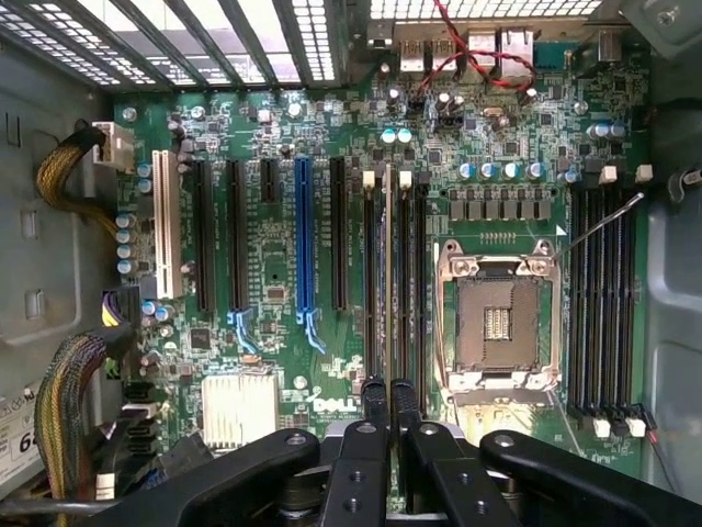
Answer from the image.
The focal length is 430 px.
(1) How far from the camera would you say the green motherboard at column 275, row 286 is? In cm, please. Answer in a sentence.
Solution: In camera coordinates, the green motherboard at column 275, row 286 has a depth of 26.5 centimetres.
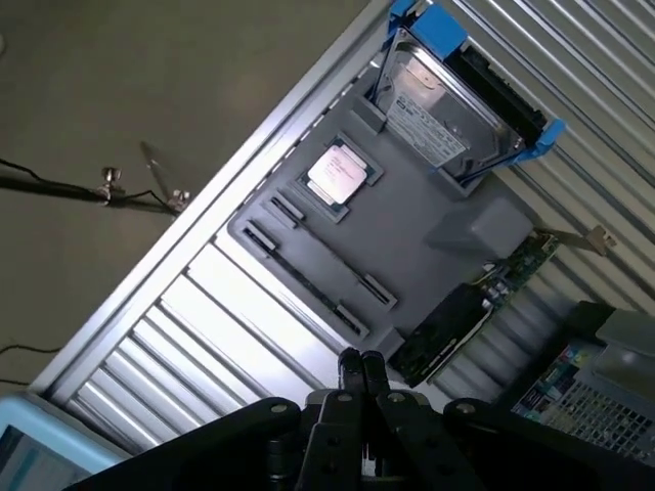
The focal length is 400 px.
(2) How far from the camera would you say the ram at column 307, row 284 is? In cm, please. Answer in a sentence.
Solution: In camera coordinates, the ram at column 307, row 284 has a depth of 36.3 centimetres.
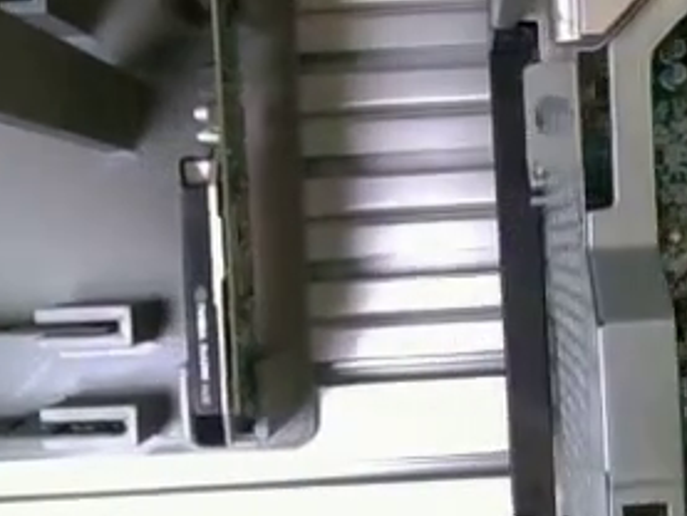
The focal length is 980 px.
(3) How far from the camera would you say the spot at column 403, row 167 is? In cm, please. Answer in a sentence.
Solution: In camera coordinates, the spot at column 403, row 167 has a depth of 37.6 centimetres.
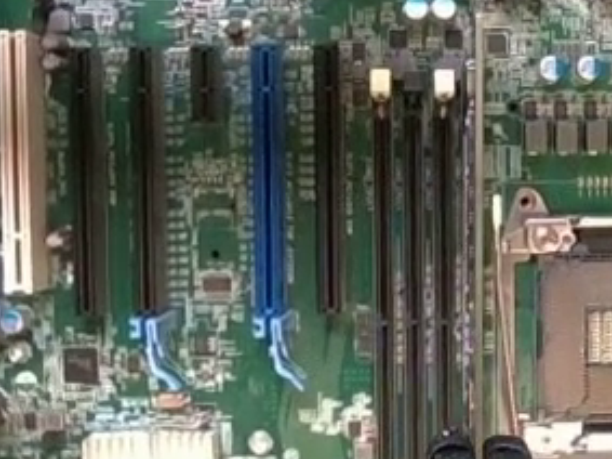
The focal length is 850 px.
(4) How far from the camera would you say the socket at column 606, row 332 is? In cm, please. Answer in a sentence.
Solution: In camera coordinates, the socket at column 606, row 332 has a depth of 28.4 centimetres.
